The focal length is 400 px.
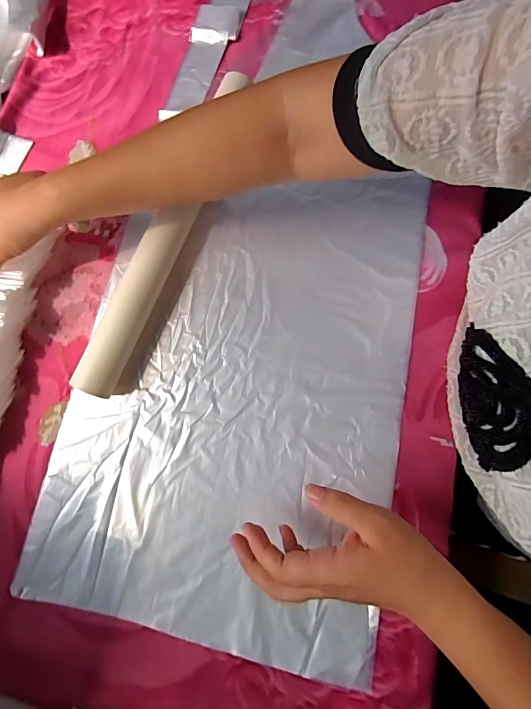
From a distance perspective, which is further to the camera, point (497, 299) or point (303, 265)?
point (303, 265)

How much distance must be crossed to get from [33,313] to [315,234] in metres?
0.305

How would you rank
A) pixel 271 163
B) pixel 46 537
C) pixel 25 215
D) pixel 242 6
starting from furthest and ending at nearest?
pixel 242 6 → pixel 46 537 → pixel 25 215 → pixel 271 163

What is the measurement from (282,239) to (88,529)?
333 mm

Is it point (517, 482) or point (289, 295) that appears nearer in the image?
point (517, 482)

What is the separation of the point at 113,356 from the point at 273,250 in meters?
0.191

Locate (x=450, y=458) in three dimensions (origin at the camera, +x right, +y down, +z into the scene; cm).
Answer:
(16.9, 9.0, 40.2)

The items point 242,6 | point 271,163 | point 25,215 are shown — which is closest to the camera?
point 271,163

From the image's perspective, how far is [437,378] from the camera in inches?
15.72

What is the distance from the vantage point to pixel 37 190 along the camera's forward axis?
281 millimetres

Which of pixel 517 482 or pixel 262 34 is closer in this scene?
pixel 517 482

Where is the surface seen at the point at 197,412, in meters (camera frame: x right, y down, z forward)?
(-0.067, 0.050, 0.388)

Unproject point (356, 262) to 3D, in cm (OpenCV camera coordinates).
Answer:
(9.2, -9.9, 40.5)

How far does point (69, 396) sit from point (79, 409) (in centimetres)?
1.8

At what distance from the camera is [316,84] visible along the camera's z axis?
22.9cm

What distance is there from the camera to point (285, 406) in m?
0.391

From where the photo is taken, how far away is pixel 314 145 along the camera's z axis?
0.251 metres

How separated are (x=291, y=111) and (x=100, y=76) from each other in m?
0.327

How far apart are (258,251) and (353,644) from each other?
0.352 meters

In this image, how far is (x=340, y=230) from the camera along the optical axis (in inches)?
16.17

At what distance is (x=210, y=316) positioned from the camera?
39.7cm

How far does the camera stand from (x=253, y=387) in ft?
1.286

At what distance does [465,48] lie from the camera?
0.602 ft
